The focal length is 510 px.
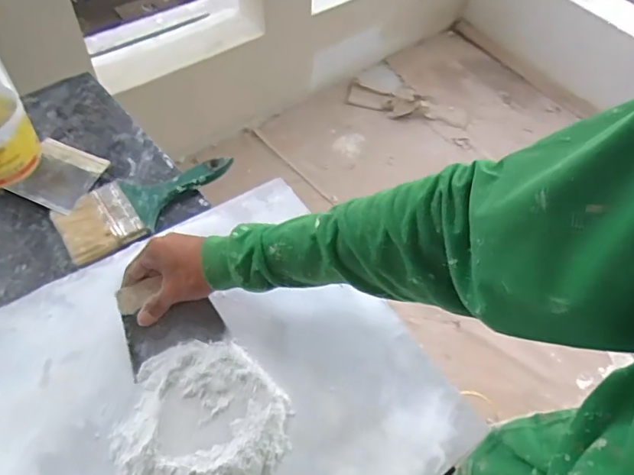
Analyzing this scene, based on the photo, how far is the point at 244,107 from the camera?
1.90 meters

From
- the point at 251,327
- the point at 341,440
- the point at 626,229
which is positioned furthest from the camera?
the point at 251,327

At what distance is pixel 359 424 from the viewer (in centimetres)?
52.5

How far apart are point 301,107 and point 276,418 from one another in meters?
1.61

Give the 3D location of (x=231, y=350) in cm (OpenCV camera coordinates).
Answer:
(-9.4, 12.4, 55.6)

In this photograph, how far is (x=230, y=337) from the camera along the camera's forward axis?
1.848 ft

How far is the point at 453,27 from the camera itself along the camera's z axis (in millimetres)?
2194

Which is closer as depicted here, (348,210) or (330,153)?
(348,210)

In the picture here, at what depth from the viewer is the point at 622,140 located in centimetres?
25.9

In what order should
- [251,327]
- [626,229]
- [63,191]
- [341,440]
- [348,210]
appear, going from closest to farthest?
[626,229] → [348,210] → [341,440] → [251,327] → [63,191]

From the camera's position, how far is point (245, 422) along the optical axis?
0.50 metres

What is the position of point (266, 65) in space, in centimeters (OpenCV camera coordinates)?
(-17.8, -61.0, 180.0)

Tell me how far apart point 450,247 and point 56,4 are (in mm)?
1150

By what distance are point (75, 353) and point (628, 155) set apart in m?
0.54

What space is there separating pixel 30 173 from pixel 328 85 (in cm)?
148.1

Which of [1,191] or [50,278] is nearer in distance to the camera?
[50,278]

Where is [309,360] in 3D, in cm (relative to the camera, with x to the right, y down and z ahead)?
(-0.8, 13.5, 56.1)

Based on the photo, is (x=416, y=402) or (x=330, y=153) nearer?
(x=416, y=402)

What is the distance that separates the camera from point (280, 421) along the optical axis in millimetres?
505

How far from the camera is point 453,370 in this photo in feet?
4.39

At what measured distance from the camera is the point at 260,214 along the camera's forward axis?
66.7 cm

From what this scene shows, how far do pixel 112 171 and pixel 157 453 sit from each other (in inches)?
15.72

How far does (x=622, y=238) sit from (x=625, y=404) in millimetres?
173
